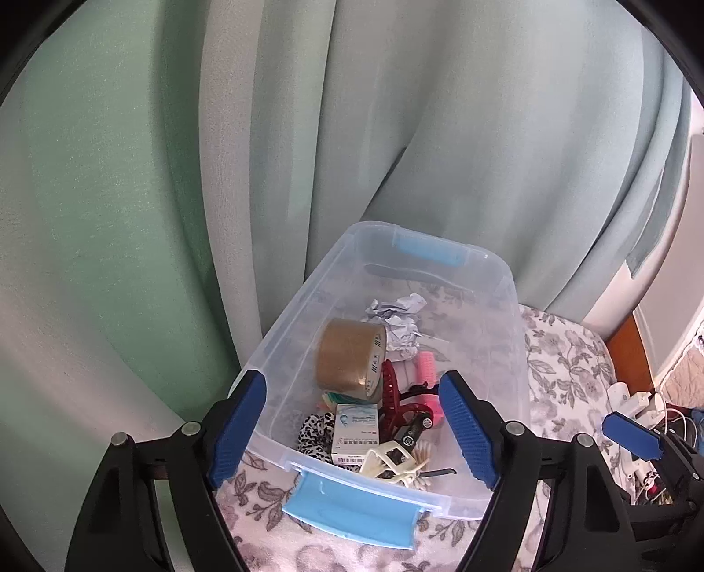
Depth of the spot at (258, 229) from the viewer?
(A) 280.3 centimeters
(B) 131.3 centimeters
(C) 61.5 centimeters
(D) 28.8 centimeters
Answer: (D) 28.8 centimeters
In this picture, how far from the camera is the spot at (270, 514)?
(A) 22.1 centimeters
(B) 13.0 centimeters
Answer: (A) 22.1 centimeters
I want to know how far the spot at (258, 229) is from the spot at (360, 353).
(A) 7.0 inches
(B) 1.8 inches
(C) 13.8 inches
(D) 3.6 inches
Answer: (A) 7.0 inches
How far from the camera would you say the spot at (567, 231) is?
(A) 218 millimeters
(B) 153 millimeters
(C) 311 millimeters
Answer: (C) 311 millimeters
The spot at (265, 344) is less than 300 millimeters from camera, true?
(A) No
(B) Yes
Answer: (B) Yes
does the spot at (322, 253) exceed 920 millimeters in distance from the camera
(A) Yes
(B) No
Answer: (B) No
